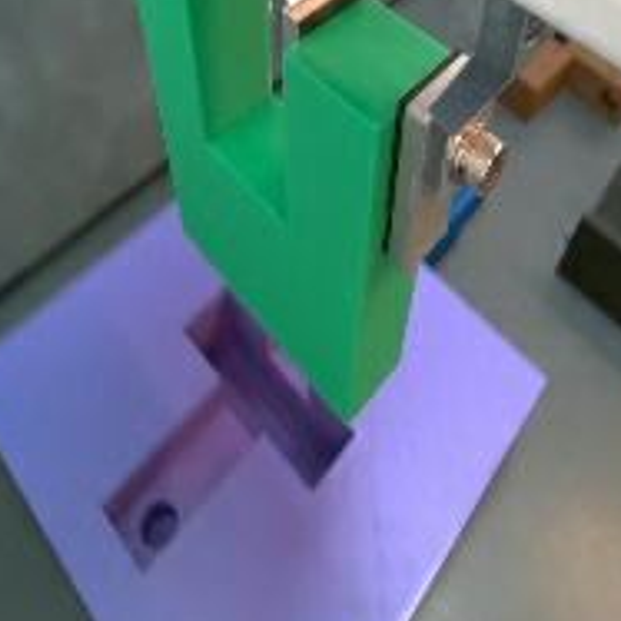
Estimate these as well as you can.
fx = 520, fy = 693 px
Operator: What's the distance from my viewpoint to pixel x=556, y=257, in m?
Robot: 0.409m
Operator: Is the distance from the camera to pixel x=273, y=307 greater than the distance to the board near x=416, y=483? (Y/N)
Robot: N
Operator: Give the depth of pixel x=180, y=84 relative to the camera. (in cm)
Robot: 17.6cm
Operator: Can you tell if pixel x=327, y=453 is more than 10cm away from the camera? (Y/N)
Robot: Y
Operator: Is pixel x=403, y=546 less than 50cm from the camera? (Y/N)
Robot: Y
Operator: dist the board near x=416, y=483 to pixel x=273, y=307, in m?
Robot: 0.118m
